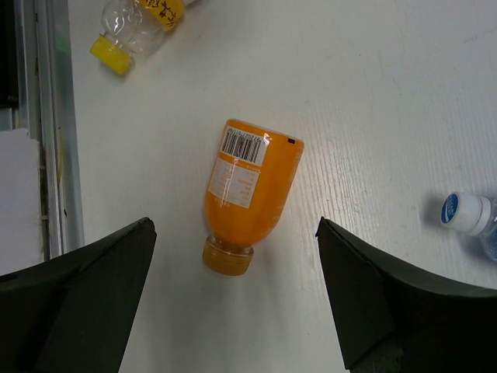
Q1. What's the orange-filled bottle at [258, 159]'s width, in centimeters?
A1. It measures about 5.7cm.

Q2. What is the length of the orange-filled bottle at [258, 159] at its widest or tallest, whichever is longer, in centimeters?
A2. I'd put the orange-filled bottle at [258, 159] at 11.3cm.

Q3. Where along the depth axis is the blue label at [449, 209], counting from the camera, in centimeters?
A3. I'd estimate 23.6cm.

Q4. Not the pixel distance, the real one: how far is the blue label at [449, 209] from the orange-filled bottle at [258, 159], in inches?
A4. Roughly 6.2in in a straight line.

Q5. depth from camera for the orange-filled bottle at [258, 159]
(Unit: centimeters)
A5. Approximately 20.7cm.

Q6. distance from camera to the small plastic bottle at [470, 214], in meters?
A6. The camera is 0.222m from the small plastic bottle at [470, 214].

